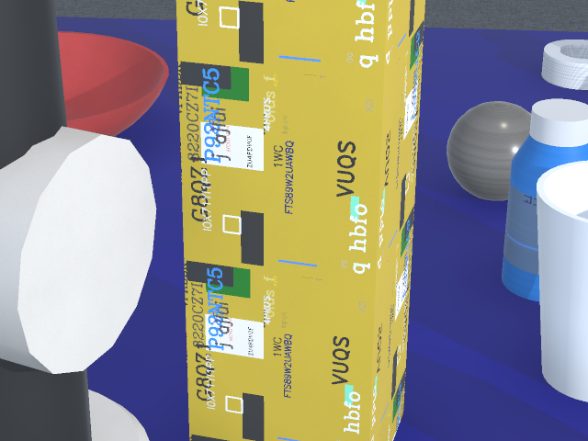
the spot at (315, 289) → the ball @ (487, 147) length: 0.285 meters.
the ball @ (487, 147) distance to camera: 0.748 meters.
depth to the spot at (500, 417): 0.586 meters.
nearest pick (the spot at (398, 306), the spot at (457, 254)): The spot at (398, 306).
